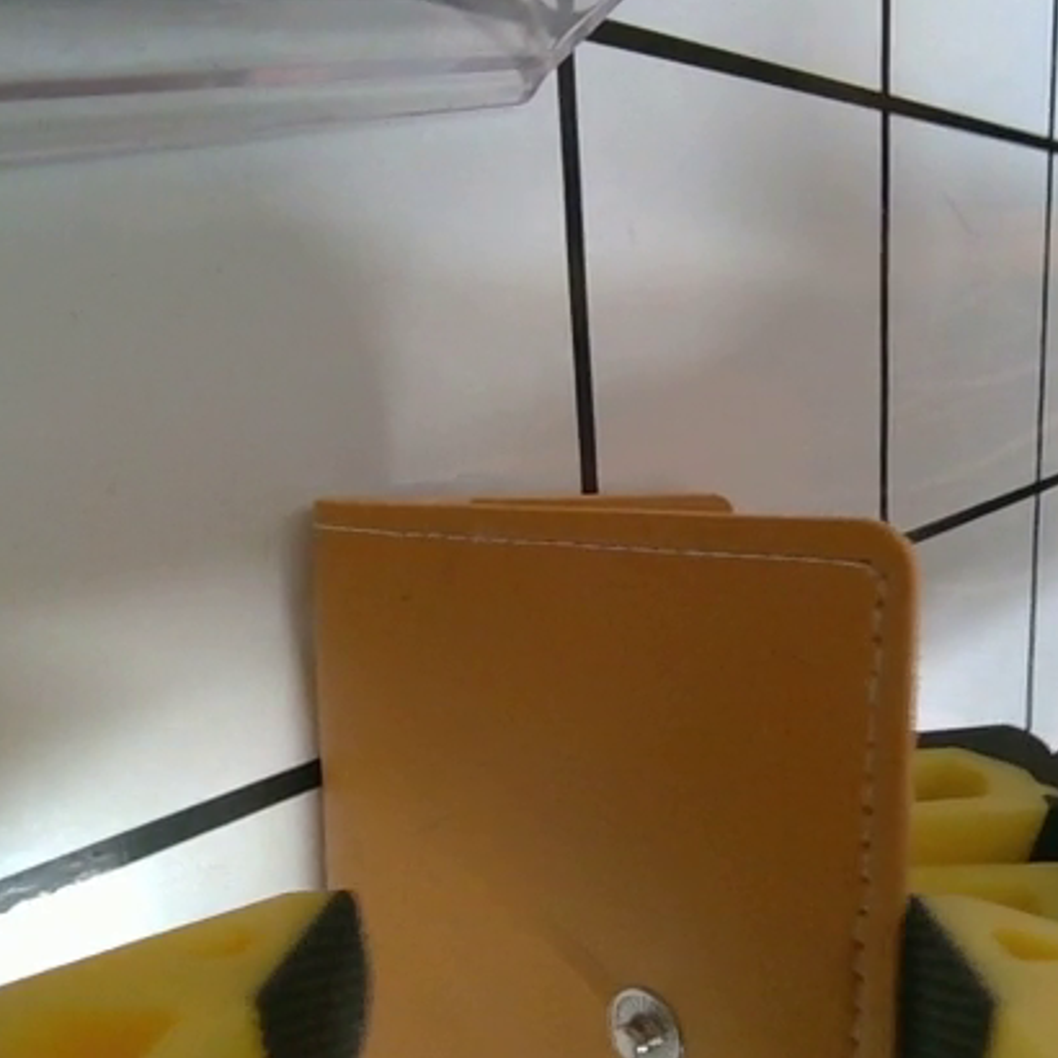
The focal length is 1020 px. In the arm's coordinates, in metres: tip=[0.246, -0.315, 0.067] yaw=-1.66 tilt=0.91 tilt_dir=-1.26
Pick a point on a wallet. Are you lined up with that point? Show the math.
Wallet: pixel (605, 821)
Where the gripper would land if lowered vertically: (429, 856)
Offset right in the image ≈ 0.005 m
Offset up in the image ≈ 0.008 m
Image right, in the arm's axes = (cos(yaw), sin(yaw)) = (cos(-1.66), sin(-1.66)) = (-0.089, -0.996)
Image up, in the arm's axes = (-sin(yaw), cos(yaw)) = (0.996, -0.089)
Move = offset right × image right + offset up × image up = 0.005 × (-0.089, -0.996) + 0.008 × (0.996, -0.089) = (0.008, -0.006) m
Goal = tip + move = (0.246, -0.315) + (0.008, -0.006) = (0.254, -0.321) m
Distance to move = √(0.008² + (-0.006)²) = 0.010 m
Lined up (within 0.02 m)? 0.010 < 0.02, so yes
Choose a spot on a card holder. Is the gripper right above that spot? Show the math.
Card holder: pixel (592, 718)
Where the gripper would land if lowered vertically: (429, 856)
Offset right in the image ≈ 0.005 m
Offset up in the image ≈ 0.018 m
Image right, in the arm's axes = (cos(yaw), sin(yaw)) = (cos(-1.66), sin(-1.66)) = (-0.089, -0.996)
Image up, in the arm's axes = (-sin(yaw), cos(yaw)) = (0.996, -0.089)
Move = offset right × image right + offset up × image up = 0.005 × (-0.089, -0.996) + 0.018 × (0.996, -0.089) = (0.017, -0.007) m
Goal = tip + move = (0.246, -0.315) + (0.017, -0.007) = (0.263, -0.322) m
Distance to move = √(0.017² + (-0.007)²) = 0.018 m
Lined up (within 0.02 m)? 0.018 < 0.02, so yes
